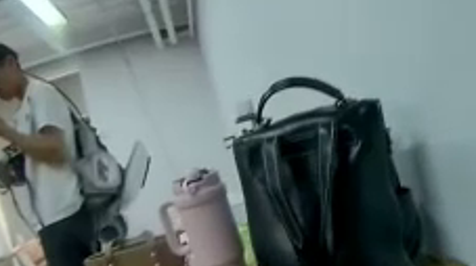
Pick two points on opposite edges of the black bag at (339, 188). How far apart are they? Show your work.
Physical span ≈ 23.1 cm
Edges: (247, 207), (397, 177)
Span in the image = √((397 - 247)² + (207 - 177)²) = 153 px
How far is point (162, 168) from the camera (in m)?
3.673
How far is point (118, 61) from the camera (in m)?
3.696
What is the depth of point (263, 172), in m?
0.457
